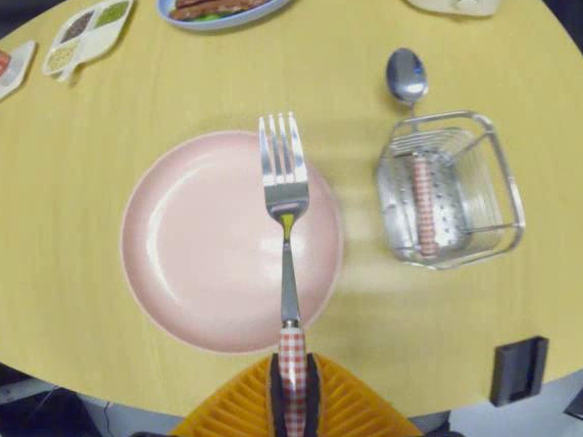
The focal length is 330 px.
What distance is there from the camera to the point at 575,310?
23.0 cm

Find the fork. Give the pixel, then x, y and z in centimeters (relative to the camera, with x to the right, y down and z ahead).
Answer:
(285,188), at (-0.3, -1.7, 16.6)

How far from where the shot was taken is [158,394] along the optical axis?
285 millimetres

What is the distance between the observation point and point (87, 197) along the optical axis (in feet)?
1.079

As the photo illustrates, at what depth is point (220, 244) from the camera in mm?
294

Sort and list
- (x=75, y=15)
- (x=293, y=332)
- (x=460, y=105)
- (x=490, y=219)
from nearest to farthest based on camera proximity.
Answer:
(x=293, y=332) → (x=490, y=219) → (x=460, y=105) → (x=75, y=15)

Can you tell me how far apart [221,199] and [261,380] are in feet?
0.689

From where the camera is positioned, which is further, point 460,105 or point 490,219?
point 460,105

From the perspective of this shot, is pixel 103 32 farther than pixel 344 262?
Yes

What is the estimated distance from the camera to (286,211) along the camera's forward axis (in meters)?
0.165

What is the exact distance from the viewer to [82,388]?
301 mm

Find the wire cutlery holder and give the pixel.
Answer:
(450, 188)

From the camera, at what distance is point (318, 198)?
27.8 centimetres

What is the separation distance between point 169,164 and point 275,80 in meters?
0.146

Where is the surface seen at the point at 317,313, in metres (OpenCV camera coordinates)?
(0.020, 0.087, 0.252)

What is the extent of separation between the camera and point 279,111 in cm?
31.0

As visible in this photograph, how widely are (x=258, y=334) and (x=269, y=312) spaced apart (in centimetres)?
2.4

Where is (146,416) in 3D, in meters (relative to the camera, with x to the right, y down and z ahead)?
(-0.603, 0.920, 1.002)

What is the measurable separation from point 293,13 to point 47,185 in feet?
1.310
